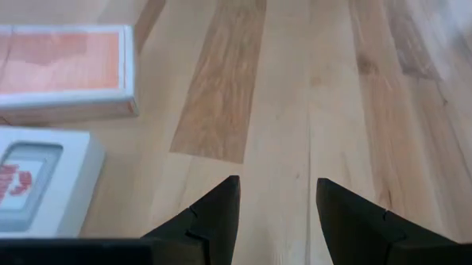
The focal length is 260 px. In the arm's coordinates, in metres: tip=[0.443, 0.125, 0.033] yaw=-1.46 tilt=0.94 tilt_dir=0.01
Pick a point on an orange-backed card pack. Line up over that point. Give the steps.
Orange-backed card pack: at (67, 63)
Going straight down, the gripper lands at: (261, 218)
Error right in the image ≈ -0.124 m
Error up in the image ≈ 0.083 m
Image right, in the arm's axes = (cos(yaw), sin(yaw)) = (cos(-1.46), sin(-1.46)) = (0.111, -0.994)
Image up, in the arm's axes = (-sin(yaw), cos(yaw)) = (0.994, 0.111)
Move = error right * image right + error up * image up = -0.124 * (0.111, -0.994) + 0.083 * (0.994, 0.111) = (0.069, 0.132) m
Goal = tip + move = (0.443, 0.125) + (0.069, 0.132) = (0.512, 0.257) m
Length of the move = sqrt(0.069^2 + 0.132^2) = 0.149 m
Lined up already (within 0.02 m)? 0.149 >= 0.02, so no
